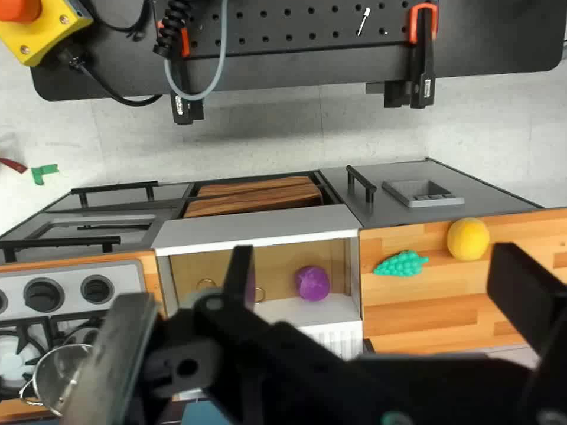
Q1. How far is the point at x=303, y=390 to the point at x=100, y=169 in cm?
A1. 127.5

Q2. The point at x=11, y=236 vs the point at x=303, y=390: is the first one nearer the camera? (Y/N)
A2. N

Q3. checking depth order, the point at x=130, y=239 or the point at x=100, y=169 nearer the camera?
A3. point at x=130, y=239

